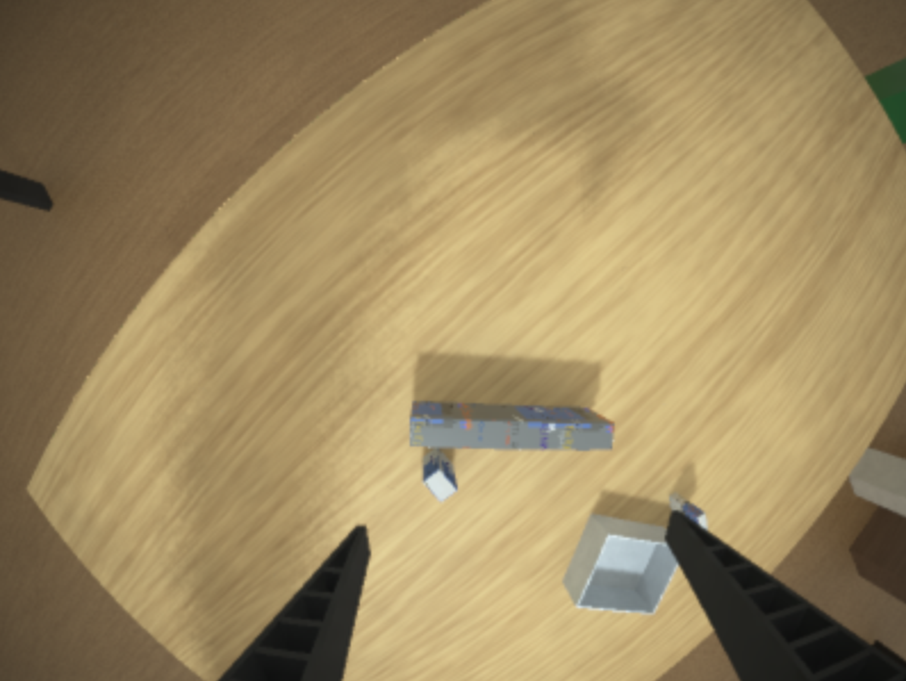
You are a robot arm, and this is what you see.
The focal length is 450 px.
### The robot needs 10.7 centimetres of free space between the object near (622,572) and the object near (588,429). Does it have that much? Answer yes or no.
no

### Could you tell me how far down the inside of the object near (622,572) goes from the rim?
roughly 3.9 centimetres

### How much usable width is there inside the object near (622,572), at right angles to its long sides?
roughly 6.6 centimetres

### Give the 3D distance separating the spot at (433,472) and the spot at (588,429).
roughly 10.4 centimetres

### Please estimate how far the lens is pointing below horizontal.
roughly 86°

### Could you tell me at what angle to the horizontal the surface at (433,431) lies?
roughly 1°

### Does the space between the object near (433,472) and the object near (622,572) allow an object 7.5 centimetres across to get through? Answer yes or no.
yes

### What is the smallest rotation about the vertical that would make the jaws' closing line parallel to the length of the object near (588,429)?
roughly 4°

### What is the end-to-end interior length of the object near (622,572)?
roughly 7.5 centimetres

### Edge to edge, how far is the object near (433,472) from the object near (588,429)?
roughly 1.5 centimetres

